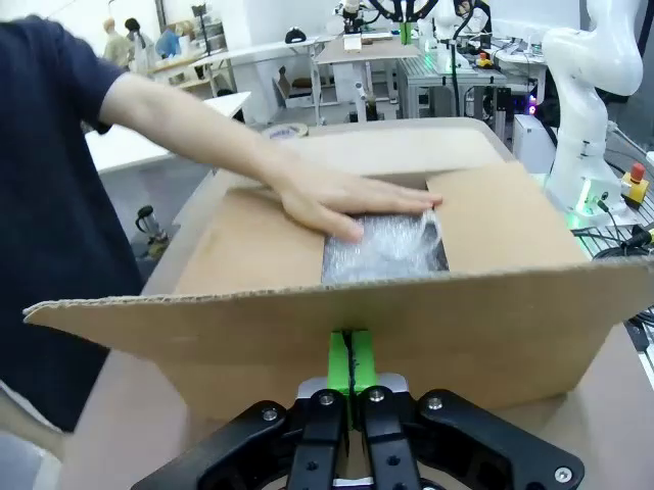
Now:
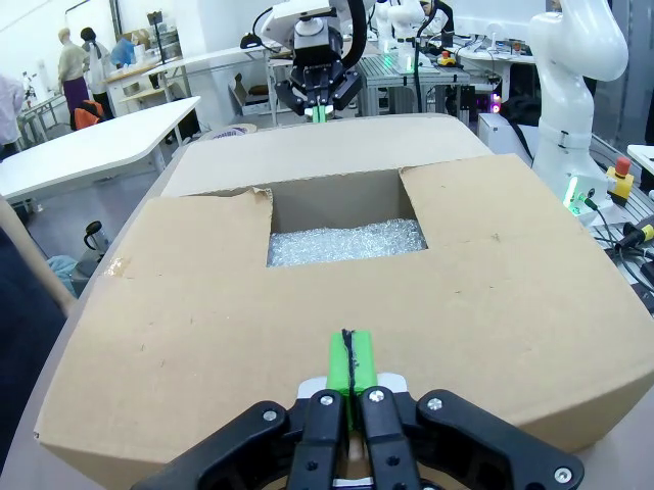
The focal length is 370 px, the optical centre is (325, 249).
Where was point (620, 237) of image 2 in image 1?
[628, 237]
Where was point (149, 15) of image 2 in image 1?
[194, 8]
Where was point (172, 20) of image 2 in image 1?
[216, 13]
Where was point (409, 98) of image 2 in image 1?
[448, 96]
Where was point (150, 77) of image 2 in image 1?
[196, 68]
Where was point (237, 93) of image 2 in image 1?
[281, 85]
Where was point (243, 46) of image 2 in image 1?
[288, 41]
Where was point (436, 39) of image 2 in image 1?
[475, 39]
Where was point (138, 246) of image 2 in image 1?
[226, 222]
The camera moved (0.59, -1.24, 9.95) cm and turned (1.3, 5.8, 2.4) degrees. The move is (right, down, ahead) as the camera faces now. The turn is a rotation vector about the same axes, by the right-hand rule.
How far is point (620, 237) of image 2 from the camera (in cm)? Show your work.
Same point in image 1: (628, 237)
Lens distortion: too large to triangulate
Estimated depth ≈ 57.0 cm
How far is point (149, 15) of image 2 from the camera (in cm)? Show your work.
Same point in image 1: (194, 8)
Lens distortion: too large to triangulate
Estimated depth ≈ 352.3 cm
